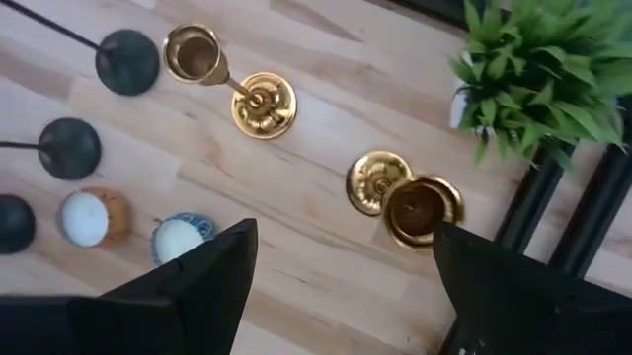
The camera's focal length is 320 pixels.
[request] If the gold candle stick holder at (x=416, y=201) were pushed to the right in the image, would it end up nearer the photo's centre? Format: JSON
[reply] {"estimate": "no"}
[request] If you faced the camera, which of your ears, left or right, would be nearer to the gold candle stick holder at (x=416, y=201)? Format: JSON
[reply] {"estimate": "left"}
